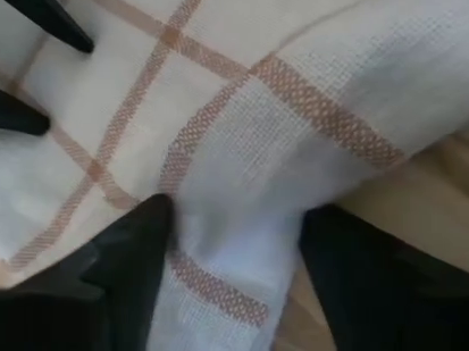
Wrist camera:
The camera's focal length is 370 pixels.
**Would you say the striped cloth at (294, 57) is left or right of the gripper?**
Should be right.

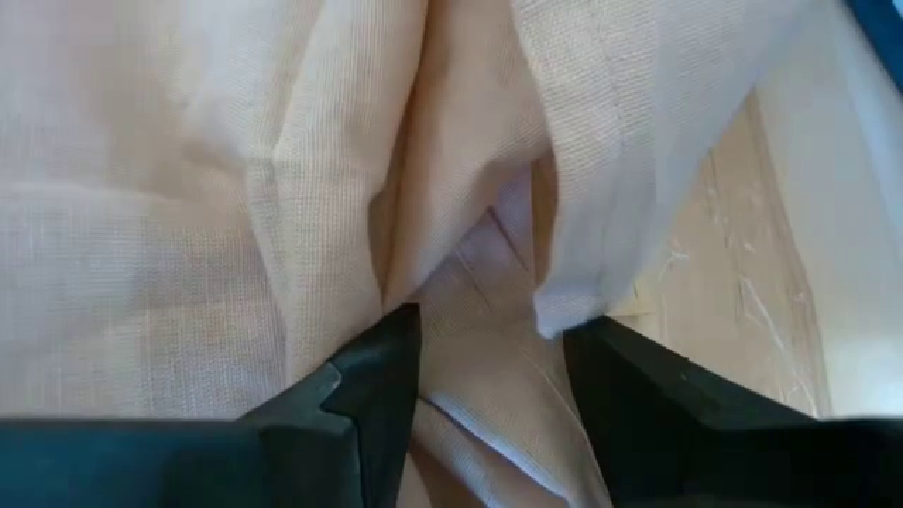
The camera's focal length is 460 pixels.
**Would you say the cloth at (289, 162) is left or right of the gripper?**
Should be left.

